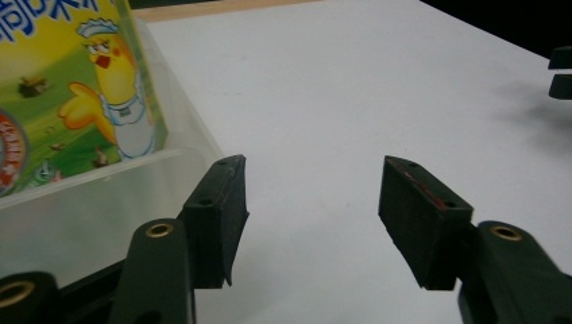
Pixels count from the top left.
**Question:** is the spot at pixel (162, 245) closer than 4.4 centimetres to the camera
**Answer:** No

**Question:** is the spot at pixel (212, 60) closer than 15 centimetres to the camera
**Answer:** No

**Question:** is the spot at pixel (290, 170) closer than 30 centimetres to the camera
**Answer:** Yes

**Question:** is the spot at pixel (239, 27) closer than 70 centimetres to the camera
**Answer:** Yes

